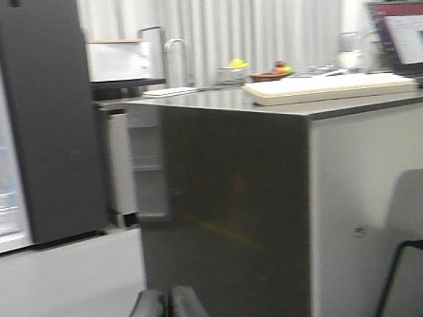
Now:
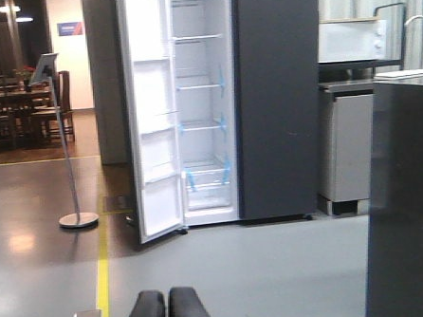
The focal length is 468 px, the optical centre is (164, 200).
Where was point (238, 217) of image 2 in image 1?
[31, 242]
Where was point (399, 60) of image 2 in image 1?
[164, 79]
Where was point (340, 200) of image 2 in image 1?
[130, 212]
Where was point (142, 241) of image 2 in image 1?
out of view
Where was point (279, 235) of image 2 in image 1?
[71, 255]
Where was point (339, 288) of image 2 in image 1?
[127, 299]
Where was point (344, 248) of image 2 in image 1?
[132, 258]
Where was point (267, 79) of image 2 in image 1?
[41, 98]
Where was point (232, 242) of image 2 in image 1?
[23, 269]
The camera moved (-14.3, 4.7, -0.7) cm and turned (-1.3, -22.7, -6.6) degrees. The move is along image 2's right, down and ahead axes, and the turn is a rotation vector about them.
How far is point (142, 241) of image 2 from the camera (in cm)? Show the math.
Match in image 1: out of view, so can't triangulate
Depth ≈ 261.8 cm
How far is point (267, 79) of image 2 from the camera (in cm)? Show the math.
Match in image 1: (41, 98)
Lens distortion: small
Without the rotation = (41, 98) rotated by (1.3, 22.7, 6.6) degrees = (242, 86)
Disparity in x = 242 − 267 = -25 px
Pixels from centre = 242 − 164 = 78 px
Depth = (focal length × move right − pixels from centre × move ahead) ÷ disparity = (468 × (-14.3) − 78 × (-0.7)) ÷ (-25) = (-6692.4 − (-54.6)) ÷ (-25) = -6637.8 ÷ (-25) = 265.5 cm
